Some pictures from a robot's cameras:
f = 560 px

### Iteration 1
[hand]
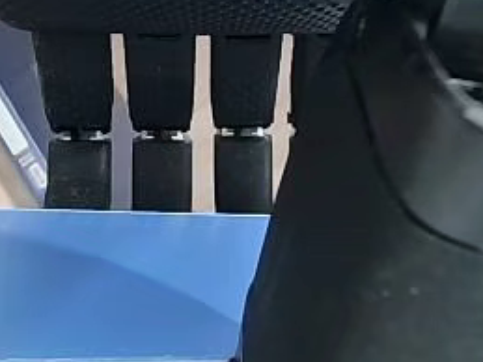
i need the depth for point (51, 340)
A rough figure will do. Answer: I'd say 105 mm.
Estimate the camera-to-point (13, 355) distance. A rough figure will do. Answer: Looks like 102 mm.
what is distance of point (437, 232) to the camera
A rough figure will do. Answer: Depth: 60 mm.
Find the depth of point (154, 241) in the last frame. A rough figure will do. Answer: Approximately 115 mm.

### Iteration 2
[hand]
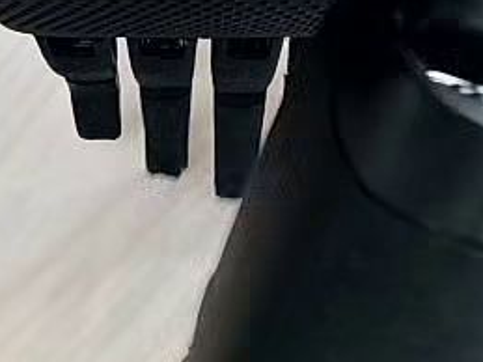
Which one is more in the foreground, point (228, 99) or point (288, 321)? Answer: Point (288, 321) is closer to the camera.
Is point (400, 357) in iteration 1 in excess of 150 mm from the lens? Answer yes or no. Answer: No
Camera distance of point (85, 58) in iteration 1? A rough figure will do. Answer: Its depth is about 129 mm.
